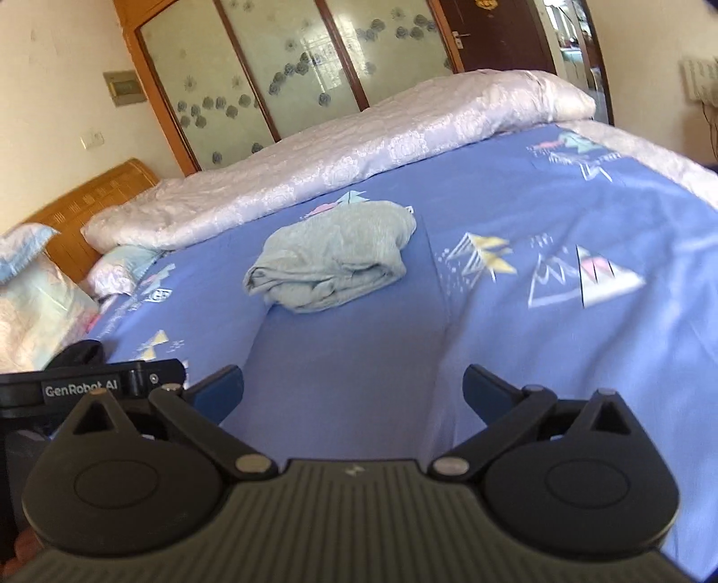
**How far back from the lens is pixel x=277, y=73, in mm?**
1885

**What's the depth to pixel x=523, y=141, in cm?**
70.5

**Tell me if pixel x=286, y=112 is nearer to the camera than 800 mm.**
No

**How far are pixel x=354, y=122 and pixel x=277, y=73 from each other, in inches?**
44.2

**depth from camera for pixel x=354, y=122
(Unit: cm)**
124.9

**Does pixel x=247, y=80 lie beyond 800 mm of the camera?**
Yes

